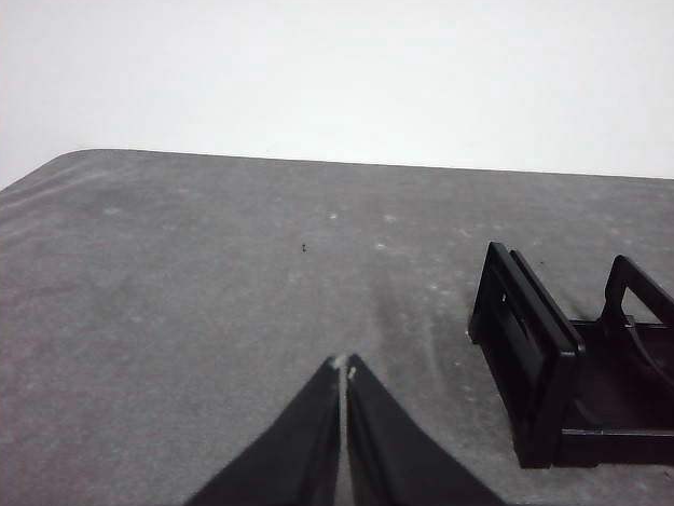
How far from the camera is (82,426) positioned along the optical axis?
276 mm

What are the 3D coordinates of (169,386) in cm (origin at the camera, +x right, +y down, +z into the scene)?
(-10.4, 8.3, 30.6)

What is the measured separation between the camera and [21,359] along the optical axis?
0.322m

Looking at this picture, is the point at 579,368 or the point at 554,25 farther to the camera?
the point at 554,25

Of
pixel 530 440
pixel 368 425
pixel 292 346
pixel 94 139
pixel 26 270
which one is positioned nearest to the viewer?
pixel 368 425

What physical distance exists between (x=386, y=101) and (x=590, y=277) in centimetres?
37.1

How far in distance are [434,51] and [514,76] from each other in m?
0.119

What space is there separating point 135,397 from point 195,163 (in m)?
0.457

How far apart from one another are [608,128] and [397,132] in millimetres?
307

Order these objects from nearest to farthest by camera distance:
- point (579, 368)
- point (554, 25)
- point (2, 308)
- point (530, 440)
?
1. point (579, 368)
2. point (530, 440)
3. point (2, 308)
4. point (554, 25)

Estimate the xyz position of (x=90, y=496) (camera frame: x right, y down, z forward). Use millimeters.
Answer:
(-119, 118, 239)

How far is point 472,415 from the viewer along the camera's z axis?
0.975ft

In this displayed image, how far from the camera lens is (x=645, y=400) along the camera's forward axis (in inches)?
12.18

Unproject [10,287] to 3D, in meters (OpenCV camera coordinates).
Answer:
(-0.260, 0.028, 0.395)

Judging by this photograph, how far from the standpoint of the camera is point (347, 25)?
64.4 cm

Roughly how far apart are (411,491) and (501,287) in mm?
263

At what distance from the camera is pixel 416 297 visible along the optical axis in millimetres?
413

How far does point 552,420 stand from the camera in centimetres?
25.0

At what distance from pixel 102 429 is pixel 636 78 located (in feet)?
2.488

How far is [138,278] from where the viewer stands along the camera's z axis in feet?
1.366

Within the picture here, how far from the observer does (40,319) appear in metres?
0.360

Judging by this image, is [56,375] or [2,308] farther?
[2,308]

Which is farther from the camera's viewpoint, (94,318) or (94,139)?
(94,139)
